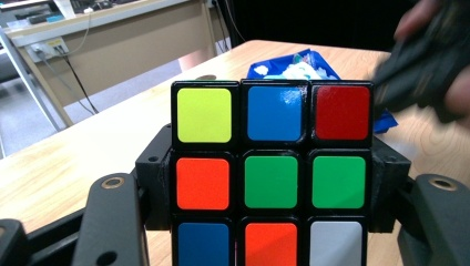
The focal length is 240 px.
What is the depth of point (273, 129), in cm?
7.3
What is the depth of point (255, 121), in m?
0.073
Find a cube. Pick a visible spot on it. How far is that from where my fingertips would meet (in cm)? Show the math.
Where the fingertips would meet: pixel (256, 137), depth ≈ 11.2 cm
Cube: pixel (272, 177), depth ≈ 7.2 cm
Ahead = object depth - fingertip depth = 7.2 - 11.2 = -4.0 cm
Right of the fingertips ≈ 0.1 cm
Down from the fingertips ≈ 1.1 cm
Total distance = √(ahead² + right² + down²) = √((-4.0)² + 0.1² + 1.1²) = 4.1 cm
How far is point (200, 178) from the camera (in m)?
0.074
